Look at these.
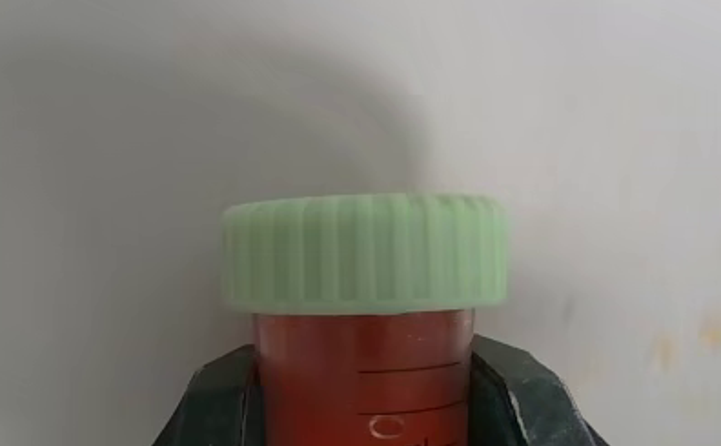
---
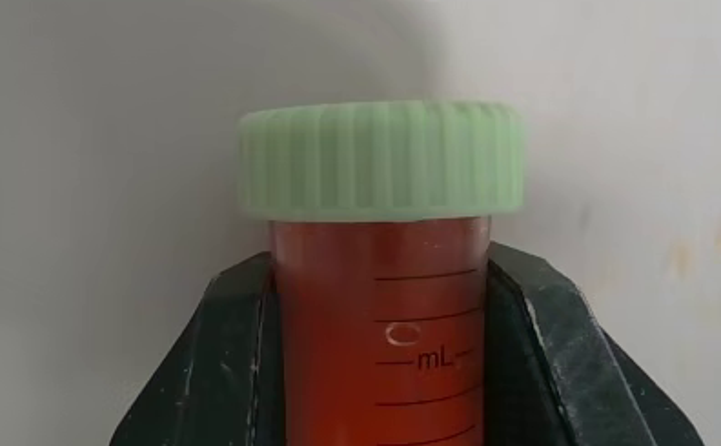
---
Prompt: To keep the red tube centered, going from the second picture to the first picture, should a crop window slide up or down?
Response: down

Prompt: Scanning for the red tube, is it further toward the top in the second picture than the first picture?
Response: yes

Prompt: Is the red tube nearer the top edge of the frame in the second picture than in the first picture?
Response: yes

